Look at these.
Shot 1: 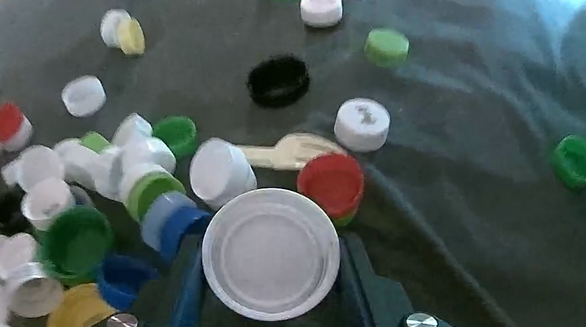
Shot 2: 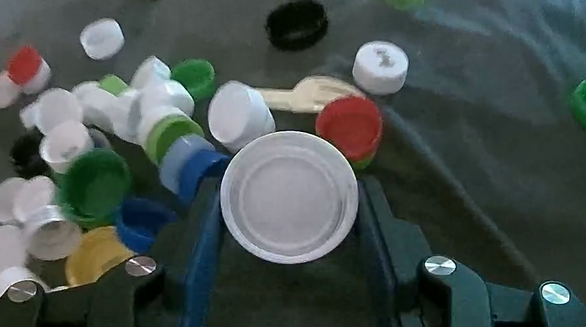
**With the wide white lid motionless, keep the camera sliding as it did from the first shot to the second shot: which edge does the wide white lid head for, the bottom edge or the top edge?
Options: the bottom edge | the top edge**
the top edge

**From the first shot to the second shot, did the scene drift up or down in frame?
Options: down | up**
up

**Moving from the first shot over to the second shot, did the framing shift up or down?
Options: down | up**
down

